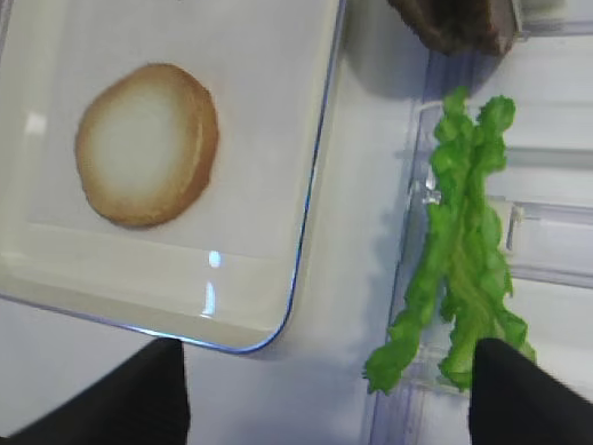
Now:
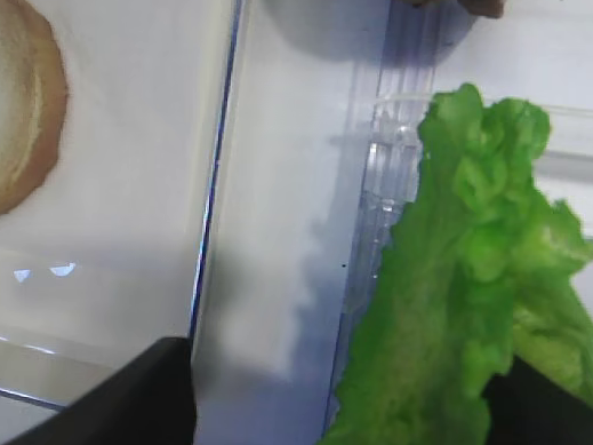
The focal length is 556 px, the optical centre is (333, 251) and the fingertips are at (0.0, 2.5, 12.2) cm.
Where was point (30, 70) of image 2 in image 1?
[196, 121]
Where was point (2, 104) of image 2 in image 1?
[176, 144]
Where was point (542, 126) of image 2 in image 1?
[509, 109]
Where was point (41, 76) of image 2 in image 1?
[203, 124]
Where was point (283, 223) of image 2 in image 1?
[361, 215]
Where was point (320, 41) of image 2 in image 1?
[389, 87]
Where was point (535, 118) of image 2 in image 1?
[504, 104]
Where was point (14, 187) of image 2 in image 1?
[181, 197]
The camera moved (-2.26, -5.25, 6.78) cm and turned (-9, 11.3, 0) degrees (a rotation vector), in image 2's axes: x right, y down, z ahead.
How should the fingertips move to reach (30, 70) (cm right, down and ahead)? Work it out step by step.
Match in image 1: (196, 121)
Lens distortion: small
Corrected for the turn = (196, 121) rotated by (9, -11.3, 0) degrees = (61, 10)
Disparity in y = 10 − 70 = -60 px
Pixels from centre = 10 − 251 = -241 px
Depth = (focal length × move down − pixels from centre × move ahead) ÷ disparity = (556 × (-5.25) − (-241) × 6.78) ÷ (-60) = (-2919 − (-1633.98)) ÷ (-60) = -1285.02 ÷ (-60) = 21.4 cm
Right of the camera ≈ -11.5 cm
Down from the camera ≈ -6.9 cm
From the fingertips = (right, down, depth) − fingertips = (-11.5, -6.9, 21.4) − (0.0, 2.5, 12.2) = (-11.5, -9.4, 9.2) cm
Would closing now pinch that exact spot? no
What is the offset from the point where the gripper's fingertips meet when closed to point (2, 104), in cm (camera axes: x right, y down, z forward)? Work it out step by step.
Match in image 1: (176, 144)
Lens distortion: small
Corrected for the turn = (176, 144) rotated by (9, -11.3, 0) degrees = (38, 36)
Disparity in y = 36 − 104 = -68 px
Pixels from centre = 36 − 251 = -215 px
Depth = (focal length × move down − pixels from centre × move ahead) ÷ disparity = (556 × (-5.25) − (-215) × 6.78) ÷ (-68) = (-2919 − (-1457.7)) ÷ (-68) = -1461.3 ÷ (-68) = 21.5 cm
Right of the camera ≈ -12.6 cm
Down from the camera ≈ -5.6 cm
From the fingertips = (right, down, depth) − fingertips = (-12.6, -5.6, 21.5) − (0.0, 2.5, 12.2) = (-12.6, -8.1, 9.3) cm
Would closing now pinch that exact spot? no
